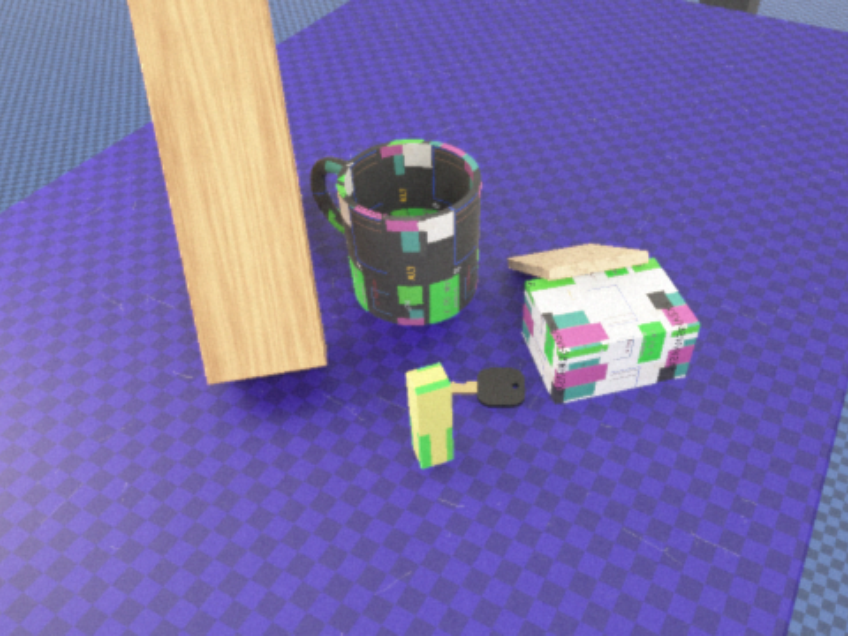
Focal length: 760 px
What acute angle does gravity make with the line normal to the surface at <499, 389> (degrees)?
0

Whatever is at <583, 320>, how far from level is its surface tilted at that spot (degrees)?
0

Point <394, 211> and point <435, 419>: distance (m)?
0.17

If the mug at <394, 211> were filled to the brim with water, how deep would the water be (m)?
0.07

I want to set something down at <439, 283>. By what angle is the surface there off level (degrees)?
88

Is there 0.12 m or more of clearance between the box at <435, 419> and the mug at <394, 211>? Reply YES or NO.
NO

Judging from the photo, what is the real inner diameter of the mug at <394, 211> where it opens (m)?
0.07

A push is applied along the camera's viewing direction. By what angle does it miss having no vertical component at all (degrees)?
44

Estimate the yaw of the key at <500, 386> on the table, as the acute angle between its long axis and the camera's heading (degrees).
86

